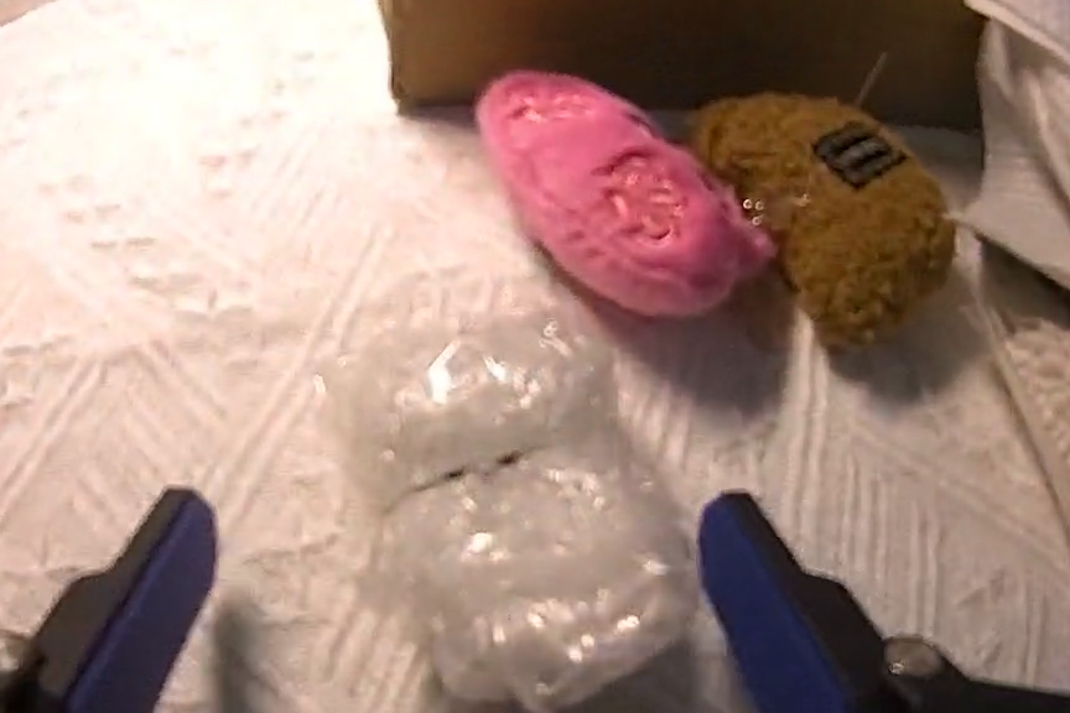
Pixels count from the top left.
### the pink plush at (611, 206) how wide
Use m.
around 0.036 m

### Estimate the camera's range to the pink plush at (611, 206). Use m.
around 0.148 m

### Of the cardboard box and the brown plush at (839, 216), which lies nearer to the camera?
the brown plush

